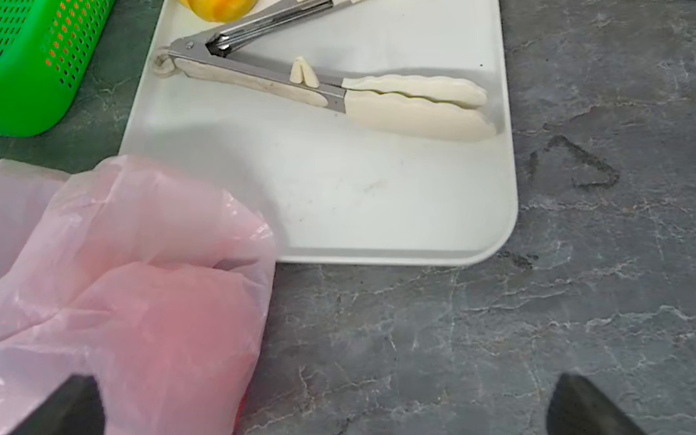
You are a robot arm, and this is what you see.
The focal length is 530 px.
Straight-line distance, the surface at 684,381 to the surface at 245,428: 9 in.
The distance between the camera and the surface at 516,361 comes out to 12 in.
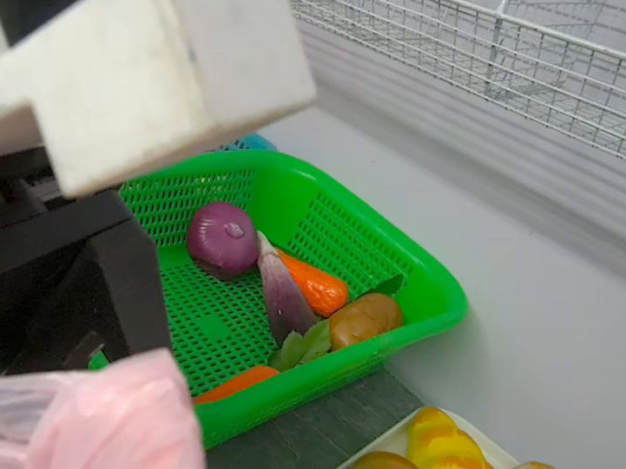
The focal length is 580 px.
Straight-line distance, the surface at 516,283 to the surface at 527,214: 2 in.
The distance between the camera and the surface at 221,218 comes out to 23 in.
